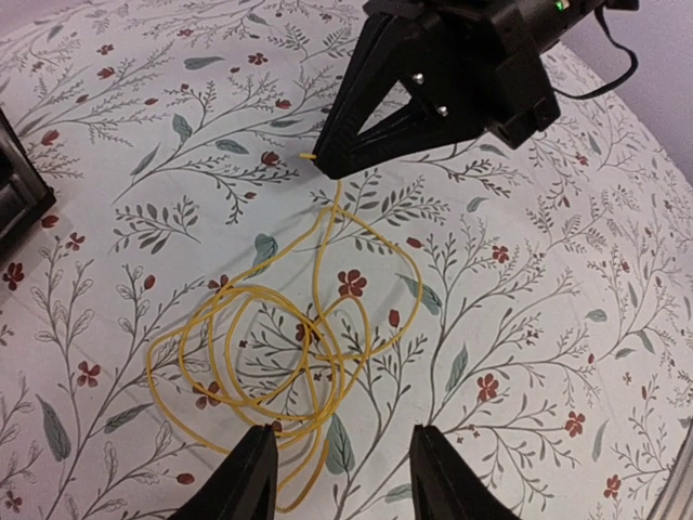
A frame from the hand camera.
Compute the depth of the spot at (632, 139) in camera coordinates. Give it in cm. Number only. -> 36.9
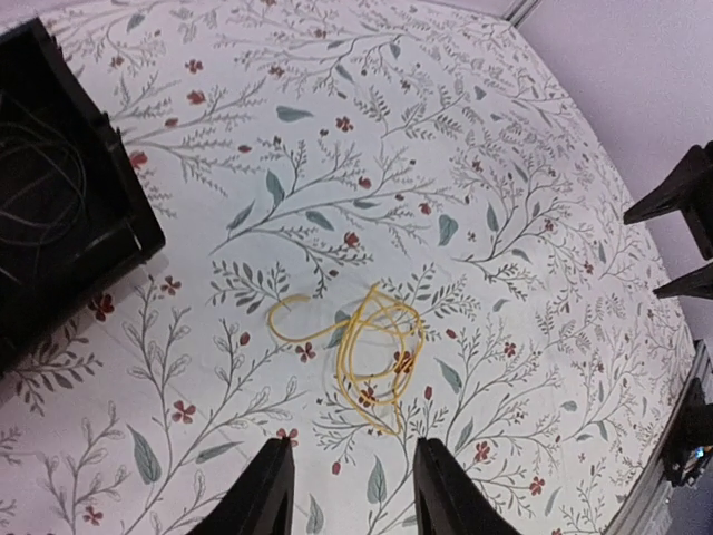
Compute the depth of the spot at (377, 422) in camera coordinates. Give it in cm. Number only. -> 23.0
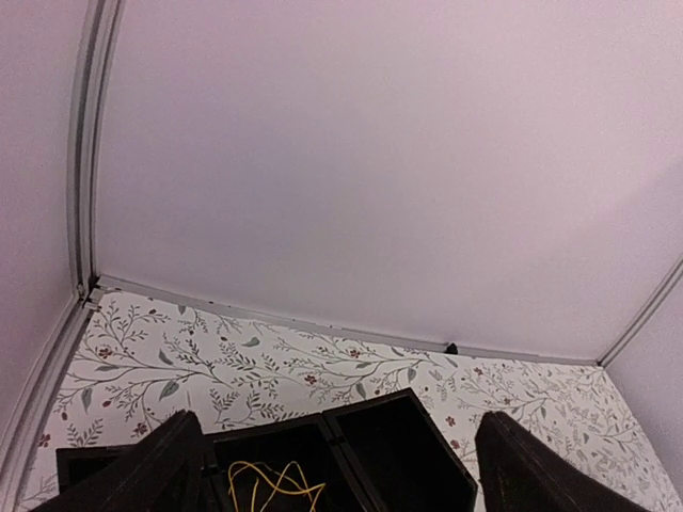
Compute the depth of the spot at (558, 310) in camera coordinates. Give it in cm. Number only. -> 64.3
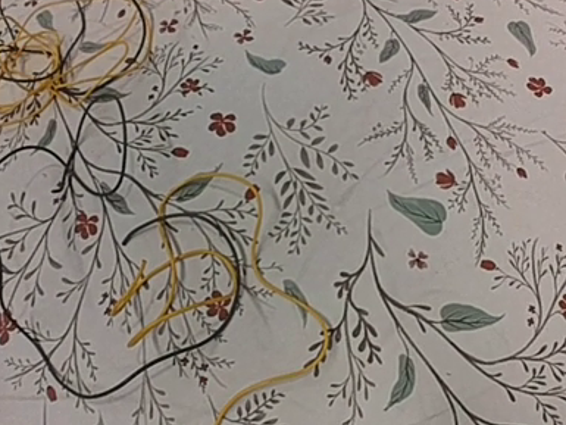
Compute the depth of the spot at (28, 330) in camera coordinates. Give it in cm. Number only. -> 24.1
